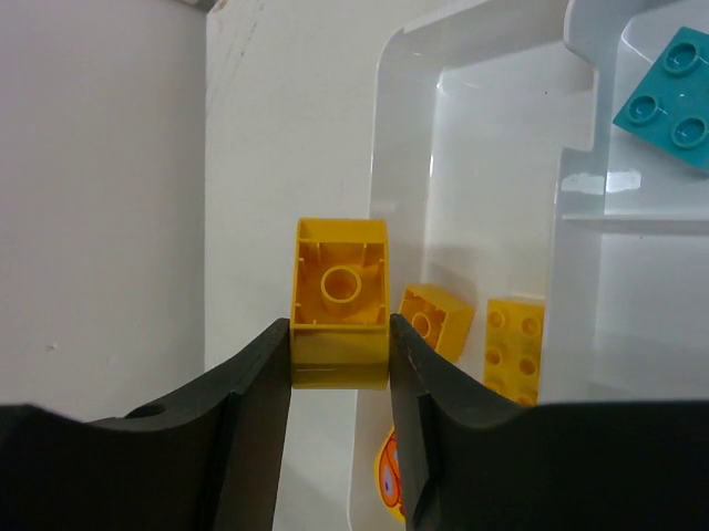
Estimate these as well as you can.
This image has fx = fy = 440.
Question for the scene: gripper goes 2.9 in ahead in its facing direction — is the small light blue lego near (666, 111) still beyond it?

no

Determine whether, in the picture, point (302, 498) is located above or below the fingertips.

Point (302, 498) appears below the fingertips in the picture.

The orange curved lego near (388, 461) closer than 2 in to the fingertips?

no

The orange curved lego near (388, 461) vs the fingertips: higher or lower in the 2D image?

In the 2D image, the orange curved lego near (388, 461) appears lower than the fingertips.

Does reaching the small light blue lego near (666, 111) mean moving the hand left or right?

For the small light blue lego near (666, 111), it's right.

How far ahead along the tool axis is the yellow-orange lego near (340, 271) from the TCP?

0.5 in along the approach axis.

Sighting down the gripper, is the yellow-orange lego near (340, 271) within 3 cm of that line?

yes

